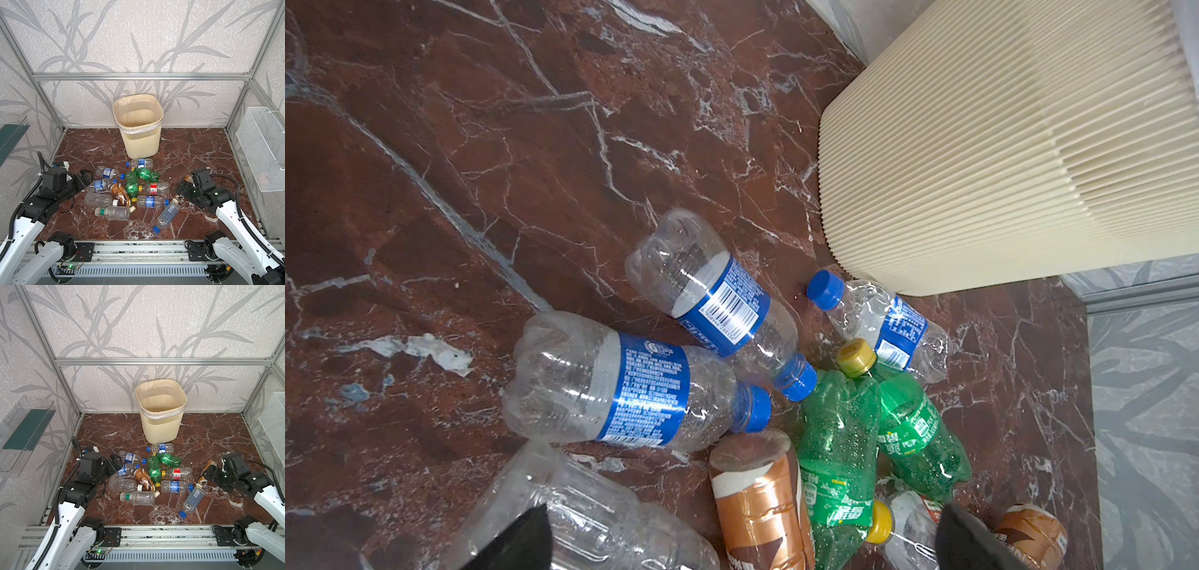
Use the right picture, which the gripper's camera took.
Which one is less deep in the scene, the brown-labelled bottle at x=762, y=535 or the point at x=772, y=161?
brown-labelled bottle at x=762, y=535

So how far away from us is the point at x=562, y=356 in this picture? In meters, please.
0.20

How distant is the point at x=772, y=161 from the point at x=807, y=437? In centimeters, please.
23

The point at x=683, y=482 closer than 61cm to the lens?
Yes

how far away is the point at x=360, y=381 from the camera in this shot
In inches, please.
8

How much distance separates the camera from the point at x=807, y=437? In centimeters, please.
31

